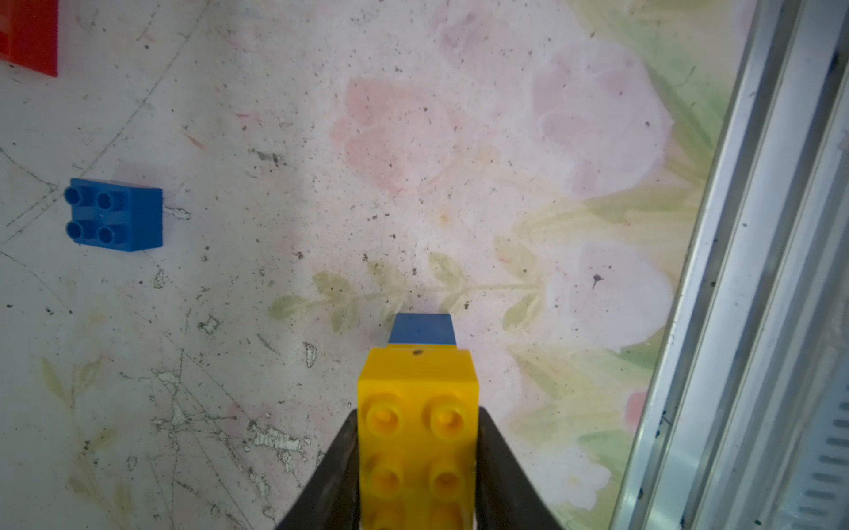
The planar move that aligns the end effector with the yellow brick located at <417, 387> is 0.0 in to the left and 1.0 in up.
